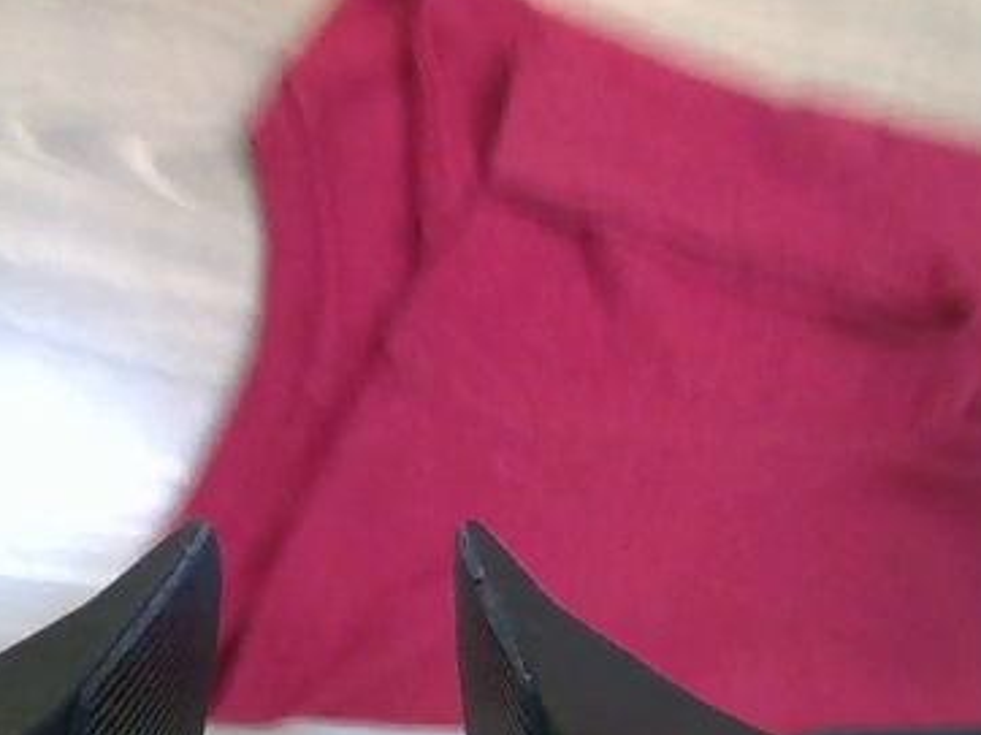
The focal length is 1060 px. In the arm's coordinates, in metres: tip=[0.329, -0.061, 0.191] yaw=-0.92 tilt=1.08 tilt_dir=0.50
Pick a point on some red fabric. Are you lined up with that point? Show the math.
Red fabric: pixel (787, 375)
Spot straight below the gripper: (190, 581)
Error right in the picture ≈ 0.207 m
Error up in the picture ≈ 0.074 m
Picture right, in the arm's axes = (cos(yaw), sin(yaw)) = (cos(-0.92), sin(-0.92)) = (0.606, -0.796)
Picture up, in the arm's axes = (-sin(yaw), cos(yaw)) = (0.796, 0.606)
Move = error right · picture right + error up · picture up = 0.207 · (0.606, -0.796) + 0.074 · (0.796, 0.606) = (0.184, -0.120) m
Target = tip + move = (0.329, -0.061) + (0.184, -0.120) = (0.513, -0.181) m
Length of the move = √(0.184² + (-0.120)²) = 0.220 m
Lined up (within 0.02 m)? 0.220 ≥ 0.02, so no
